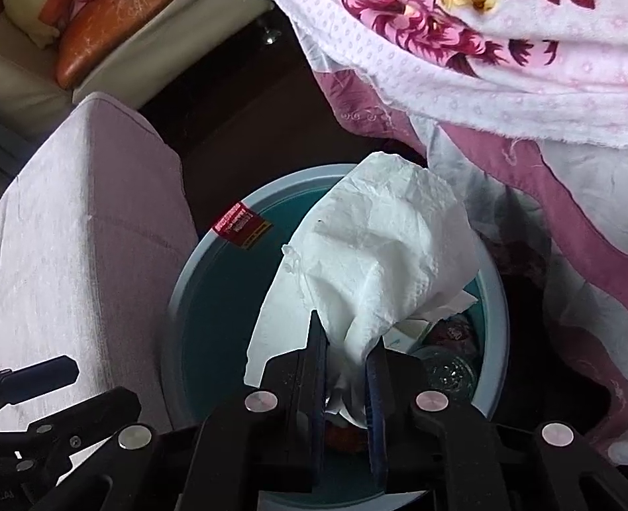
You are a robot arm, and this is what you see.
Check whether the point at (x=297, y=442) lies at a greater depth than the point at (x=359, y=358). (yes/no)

no

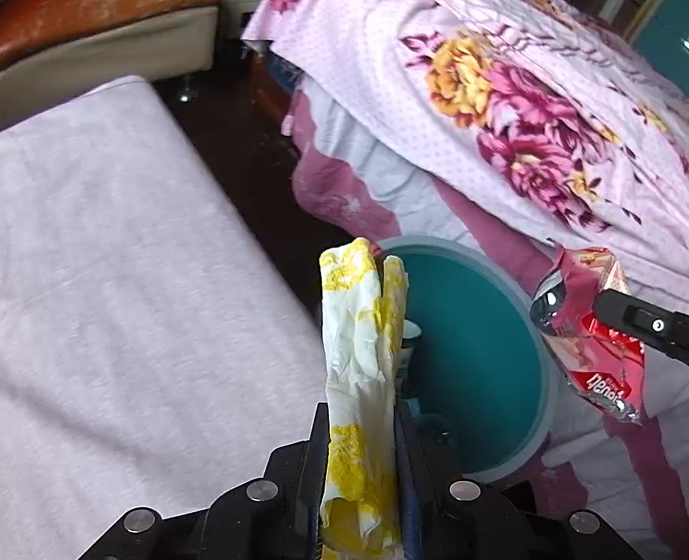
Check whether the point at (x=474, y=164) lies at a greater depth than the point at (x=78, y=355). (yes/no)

yes

